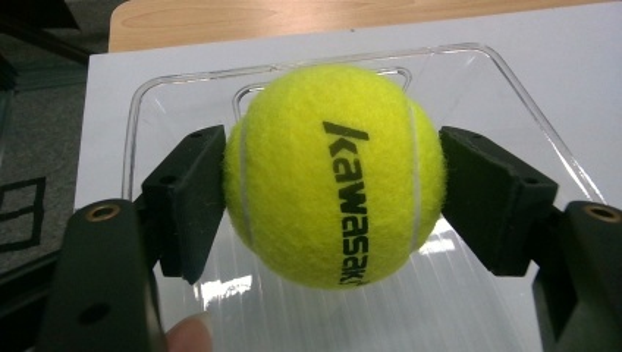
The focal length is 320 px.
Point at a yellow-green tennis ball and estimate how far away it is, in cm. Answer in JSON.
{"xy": [335, 165], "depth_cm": 6.2}
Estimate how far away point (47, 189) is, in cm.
89.6
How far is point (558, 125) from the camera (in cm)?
22.3
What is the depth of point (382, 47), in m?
0.254
